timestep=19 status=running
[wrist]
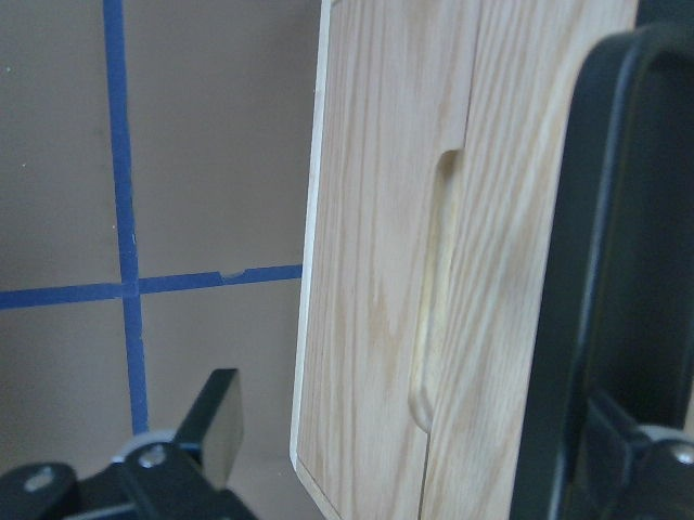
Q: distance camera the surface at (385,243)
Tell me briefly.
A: Around 26 centimetres.
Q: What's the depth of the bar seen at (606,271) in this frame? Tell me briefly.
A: The depth is 12 centimetres.
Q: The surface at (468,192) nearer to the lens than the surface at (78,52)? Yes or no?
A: Yes
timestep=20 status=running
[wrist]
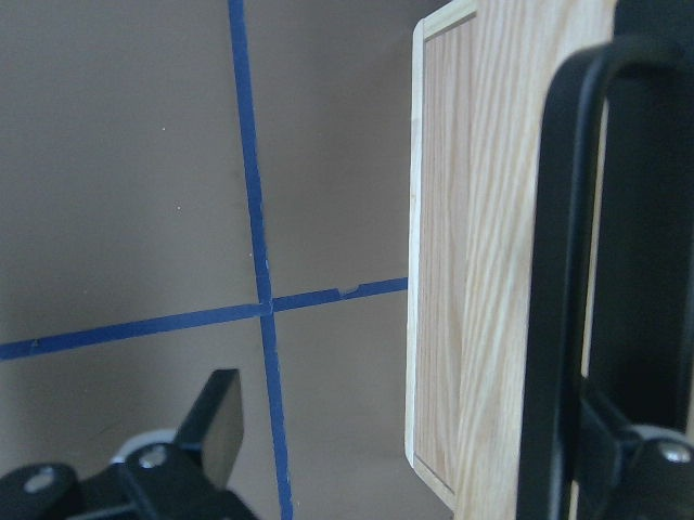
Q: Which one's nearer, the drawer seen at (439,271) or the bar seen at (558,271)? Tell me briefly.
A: The bar is in front.
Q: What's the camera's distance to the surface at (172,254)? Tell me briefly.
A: 32 centimetres from the camera.
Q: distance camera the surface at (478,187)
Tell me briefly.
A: 23 centimetres, roughly.
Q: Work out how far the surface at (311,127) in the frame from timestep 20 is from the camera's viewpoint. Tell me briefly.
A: Roughly 34 centimetres from the viewpoint.
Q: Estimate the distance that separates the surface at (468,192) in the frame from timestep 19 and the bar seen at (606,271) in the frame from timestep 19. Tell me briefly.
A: ~9 centimetres
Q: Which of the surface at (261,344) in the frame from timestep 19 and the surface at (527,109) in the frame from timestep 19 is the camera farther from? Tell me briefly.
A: The more distant is the surface at (261,344) in the frame from timestep 19.
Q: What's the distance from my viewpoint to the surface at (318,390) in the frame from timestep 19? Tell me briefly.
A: Looks like 33 centimetres.
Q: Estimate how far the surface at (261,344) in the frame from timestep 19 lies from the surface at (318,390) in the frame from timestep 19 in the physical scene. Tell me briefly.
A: About 5 centimetres apart.
